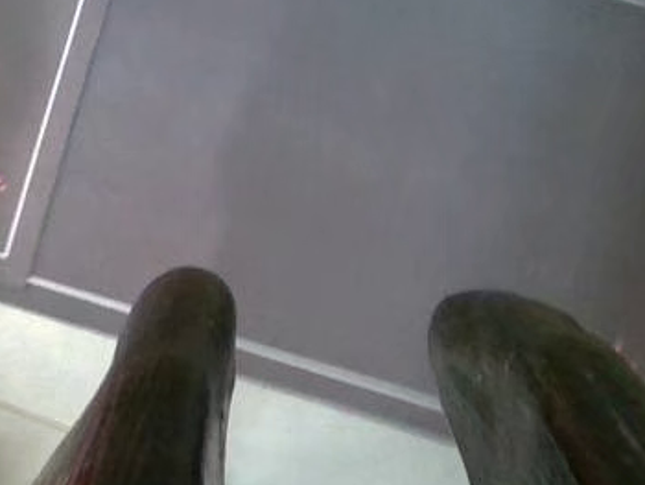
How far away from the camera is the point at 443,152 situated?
72.6 cm

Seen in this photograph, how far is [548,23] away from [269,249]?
34.3 centimetres

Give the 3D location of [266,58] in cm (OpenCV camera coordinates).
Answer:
(-5.6, -17.6, 72.3)

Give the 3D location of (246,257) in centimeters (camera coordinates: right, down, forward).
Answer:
(-7.3, 1.4, 69.8)

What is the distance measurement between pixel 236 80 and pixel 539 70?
28.7 cm

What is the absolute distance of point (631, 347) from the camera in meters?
0.723

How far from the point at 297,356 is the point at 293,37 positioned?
0.304 metres

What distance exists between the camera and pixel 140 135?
2.306ft

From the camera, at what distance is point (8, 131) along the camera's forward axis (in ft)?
2.263

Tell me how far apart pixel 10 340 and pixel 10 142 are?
0.189m

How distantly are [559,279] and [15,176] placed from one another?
0.521 metres

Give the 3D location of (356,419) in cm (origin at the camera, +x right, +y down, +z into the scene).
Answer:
(3.0, 16.3, 68.7)

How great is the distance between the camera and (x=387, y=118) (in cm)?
72.5

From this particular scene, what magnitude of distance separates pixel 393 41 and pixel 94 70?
0.944 feet

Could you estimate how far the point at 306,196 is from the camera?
71.0 cm

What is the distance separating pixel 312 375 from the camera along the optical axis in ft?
2.260

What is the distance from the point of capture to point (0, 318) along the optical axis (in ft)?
2.186

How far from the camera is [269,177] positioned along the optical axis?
710 mm
